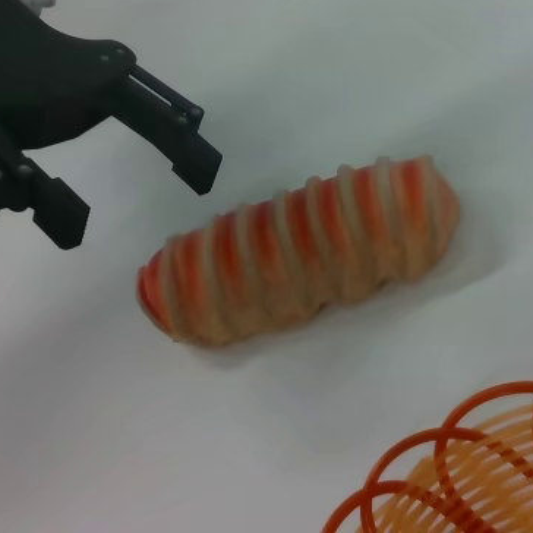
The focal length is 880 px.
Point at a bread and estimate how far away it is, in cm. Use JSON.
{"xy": [305, 248], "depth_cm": 38.1}
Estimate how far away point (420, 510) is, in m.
0.268
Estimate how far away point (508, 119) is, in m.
0.439
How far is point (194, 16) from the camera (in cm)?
65.4
